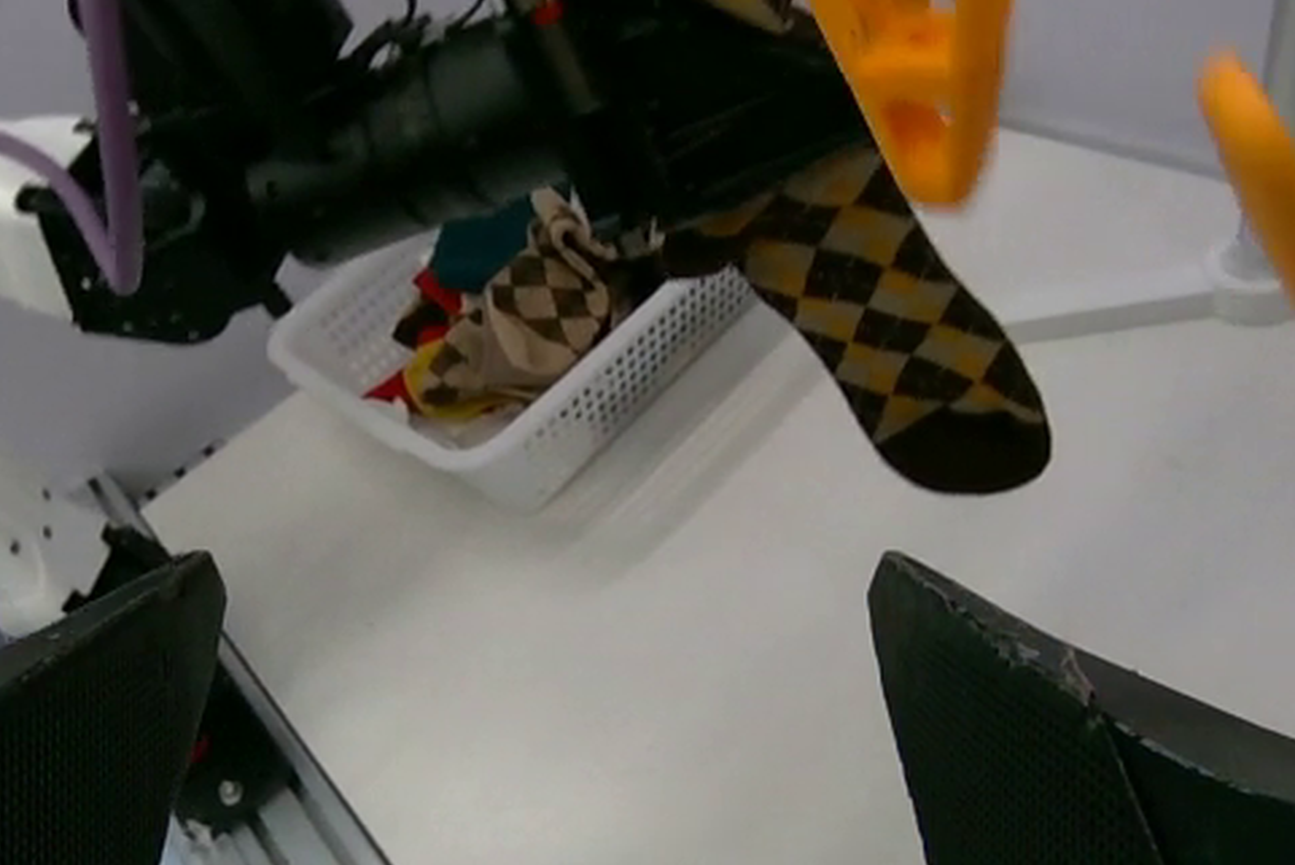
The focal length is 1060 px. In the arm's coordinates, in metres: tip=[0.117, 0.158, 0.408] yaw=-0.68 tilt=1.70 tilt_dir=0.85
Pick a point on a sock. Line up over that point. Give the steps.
Sock: pixel (879, 324)
Going straight down, the gripper lands: below the picture
Offset right in the picture ~ 0.076 m
Offset up in the picture ~ 0.200 m
Picture right, in the arm's axes = (cos(yaw), sin(yaw)) = (cos(-0.68), sin(-0.68)) = (0.778, -0.629)
Picture up, in the arm's axes = (-sin(yaw), cos(yaw)) = (0.629, 0.778)
Move = offset right * picture right + offset up * picture up = 0.076 * (0.778, -0.629) + 0.200 * (0.629, 0.778) = (0.185, 0.108) m
Goal = tip + move = (0.117, 0.158) + (0.185, 0.108) = (0.302, 0.266) m
Distance to move = sqrt(0.185**2 + 0.108**2) = 0.214 m
Already lined up (within 0.02 m)? 0.214 >= 0.02, so no
